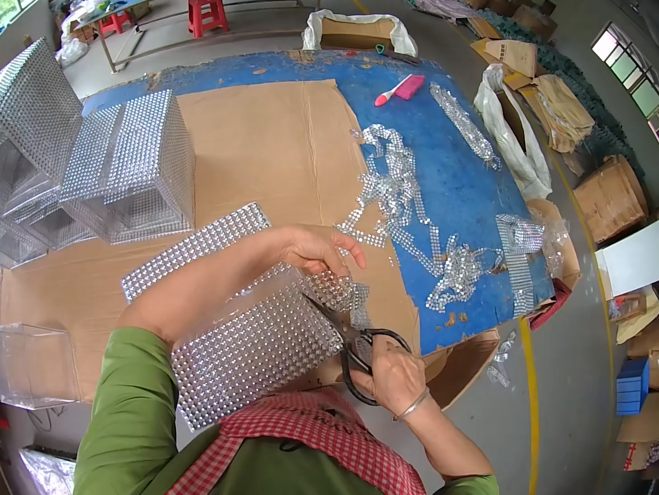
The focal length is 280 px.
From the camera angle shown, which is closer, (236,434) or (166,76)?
(236,434)

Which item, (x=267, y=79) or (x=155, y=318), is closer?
(x=155, y=318)

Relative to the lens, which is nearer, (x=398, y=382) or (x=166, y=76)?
(x=398, y=382)

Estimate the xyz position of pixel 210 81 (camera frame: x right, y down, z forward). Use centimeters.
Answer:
(-42.1, -59.4, 79.9)

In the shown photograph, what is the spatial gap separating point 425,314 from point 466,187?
17.46 inches

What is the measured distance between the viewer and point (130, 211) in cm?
59.5

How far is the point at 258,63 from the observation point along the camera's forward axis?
0.858m

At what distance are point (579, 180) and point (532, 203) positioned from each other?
2254 mm

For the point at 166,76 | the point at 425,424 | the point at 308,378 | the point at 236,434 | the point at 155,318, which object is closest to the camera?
the point at 236,434

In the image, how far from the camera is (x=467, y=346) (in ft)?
3.810

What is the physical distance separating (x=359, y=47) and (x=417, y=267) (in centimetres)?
120.8

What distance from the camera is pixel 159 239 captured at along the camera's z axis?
1.979 feet

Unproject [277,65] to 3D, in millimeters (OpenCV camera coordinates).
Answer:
(-191, -679, 866)

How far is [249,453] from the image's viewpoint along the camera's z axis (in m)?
0.189

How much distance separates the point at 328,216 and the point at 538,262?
759 mm

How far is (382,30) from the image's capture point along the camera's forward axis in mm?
1218

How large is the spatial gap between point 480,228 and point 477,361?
70.7 centimetres

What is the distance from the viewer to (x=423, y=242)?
729mm

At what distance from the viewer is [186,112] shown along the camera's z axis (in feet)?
2.371

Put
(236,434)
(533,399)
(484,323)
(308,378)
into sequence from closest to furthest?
1. (236,434)
2. (308,378)
3. (484,323)
4. (533,399)

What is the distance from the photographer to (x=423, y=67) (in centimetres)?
102.4

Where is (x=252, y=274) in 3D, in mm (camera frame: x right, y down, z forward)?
(-93, 32, 325)

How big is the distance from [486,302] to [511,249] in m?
0.205
